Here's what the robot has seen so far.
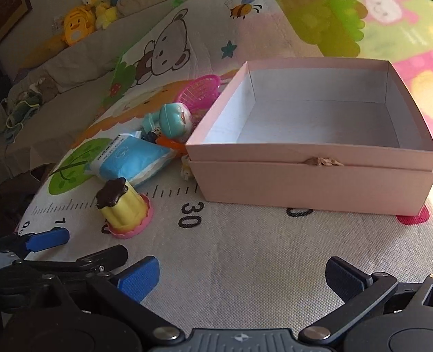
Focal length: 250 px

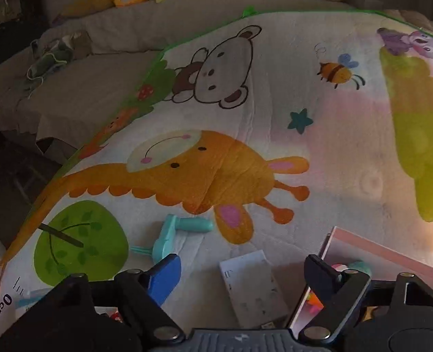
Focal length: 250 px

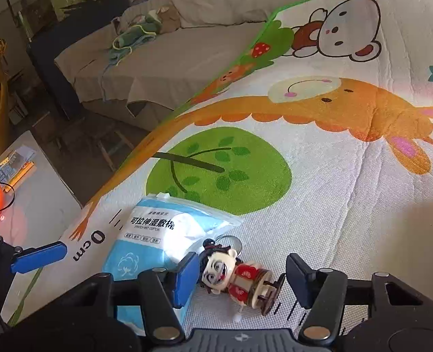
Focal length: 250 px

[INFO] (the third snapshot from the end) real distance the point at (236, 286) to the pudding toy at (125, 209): 12.8 centimetres
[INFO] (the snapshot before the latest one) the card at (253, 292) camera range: 22.6 centimetres
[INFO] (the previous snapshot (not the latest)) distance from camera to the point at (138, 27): 115.5 centimetres
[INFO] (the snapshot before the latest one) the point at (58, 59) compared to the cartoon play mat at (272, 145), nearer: the cartoon play mat at (272, 145)
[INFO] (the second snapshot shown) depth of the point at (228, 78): 54.0 centimetres
